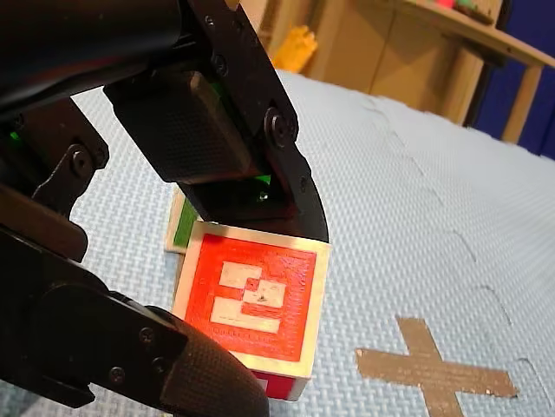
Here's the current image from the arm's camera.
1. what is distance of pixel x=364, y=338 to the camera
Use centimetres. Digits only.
19.9
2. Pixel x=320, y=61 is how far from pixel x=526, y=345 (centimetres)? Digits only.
160.4
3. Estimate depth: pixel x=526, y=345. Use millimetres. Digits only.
224
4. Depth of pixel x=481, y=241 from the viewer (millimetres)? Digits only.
308
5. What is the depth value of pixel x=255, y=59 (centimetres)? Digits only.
11.8
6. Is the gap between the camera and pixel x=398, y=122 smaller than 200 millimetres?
Nope
